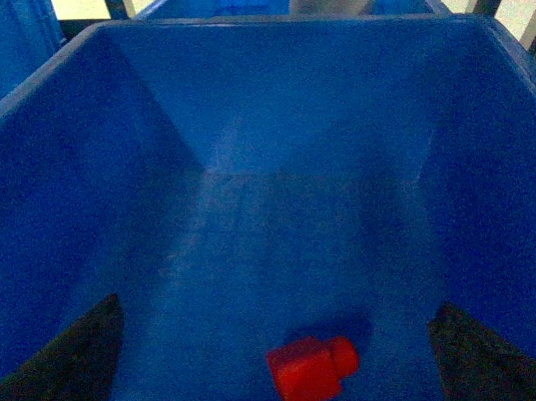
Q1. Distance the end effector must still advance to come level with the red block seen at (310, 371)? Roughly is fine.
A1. ~4in.

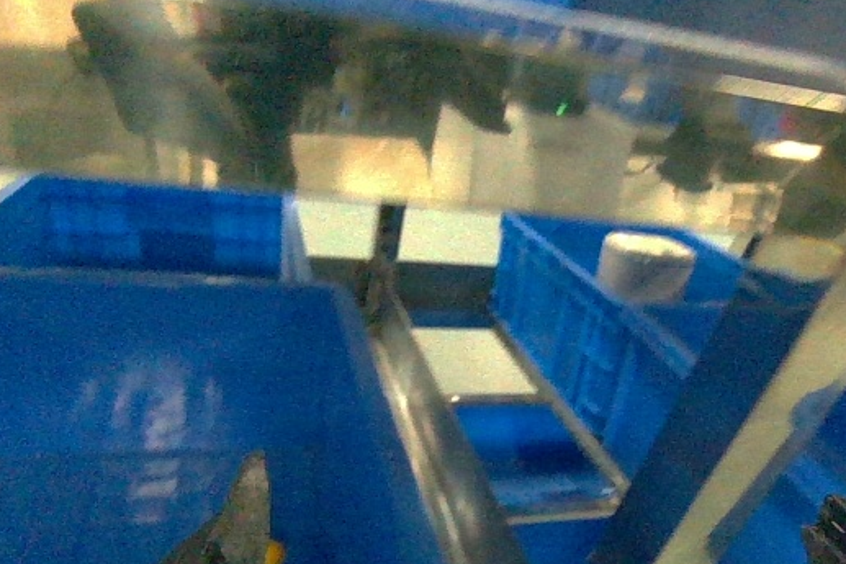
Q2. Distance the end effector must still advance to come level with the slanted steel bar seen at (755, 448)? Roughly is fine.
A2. ~5in.

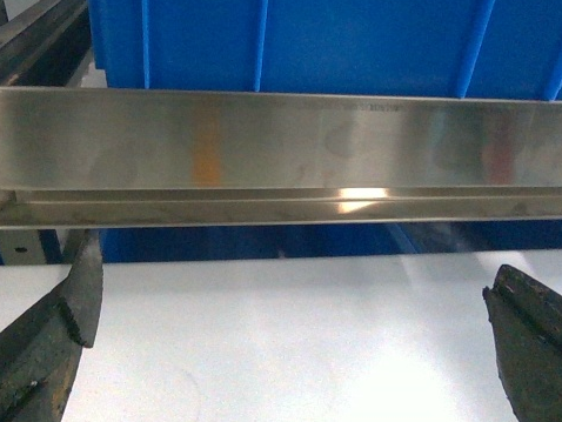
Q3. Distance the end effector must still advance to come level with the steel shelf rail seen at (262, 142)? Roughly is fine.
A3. ~8in.

